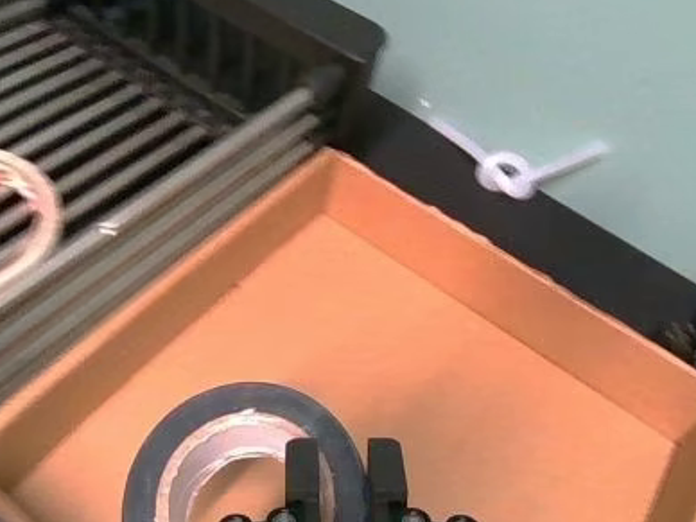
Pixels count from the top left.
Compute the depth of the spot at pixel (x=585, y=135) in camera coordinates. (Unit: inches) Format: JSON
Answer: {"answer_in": 13.8}
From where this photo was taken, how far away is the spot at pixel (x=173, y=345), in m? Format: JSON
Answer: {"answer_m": 0.292}
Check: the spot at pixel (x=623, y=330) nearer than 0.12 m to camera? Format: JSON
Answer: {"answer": false}
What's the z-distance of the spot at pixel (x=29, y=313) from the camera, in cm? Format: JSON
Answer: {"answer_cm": 21.3}
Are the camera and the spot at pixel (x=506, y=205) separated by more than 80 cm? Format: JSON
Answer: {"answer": false}
